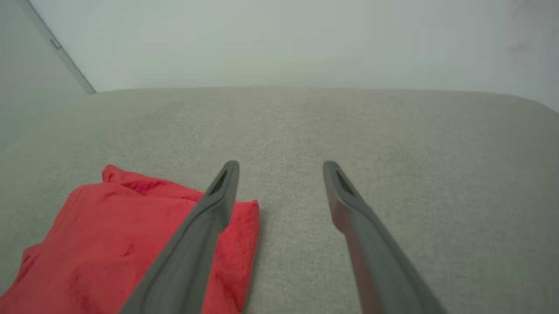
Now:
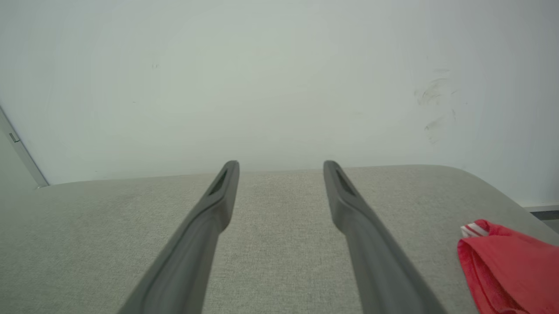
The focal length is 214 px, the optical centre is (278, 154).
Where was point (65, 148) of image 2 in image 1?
[104, 54]
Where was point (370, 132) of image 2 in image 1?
[440, 50]
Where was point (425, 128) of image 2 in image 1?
[510, 51]
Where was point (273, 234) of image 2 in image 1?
[328, 150]
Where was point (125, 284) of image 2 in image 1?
[191, 181]
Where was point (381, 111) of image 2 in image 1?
[462, 23]
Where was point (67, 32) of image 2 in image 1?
out of view
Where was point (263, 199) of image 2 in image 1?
[315, 115]
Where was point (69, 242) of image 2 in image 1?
[131, 143]
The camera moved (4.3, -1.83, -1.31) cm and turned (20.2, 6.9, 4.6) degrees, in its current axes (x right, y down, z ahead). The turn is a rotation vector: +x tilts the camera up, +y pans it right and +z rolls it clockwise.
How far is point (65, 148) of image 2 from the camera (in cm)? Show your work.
Same point in image 1: (104, 54)
Lens distortion: too large to triangulate
Depth ≈ 74.6 cm
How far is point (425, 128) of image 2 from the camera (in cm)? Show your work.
Same point in image 1: (510, 51)
Lens distortion: too large to triangulate
Depth ≈ 58.7 cm
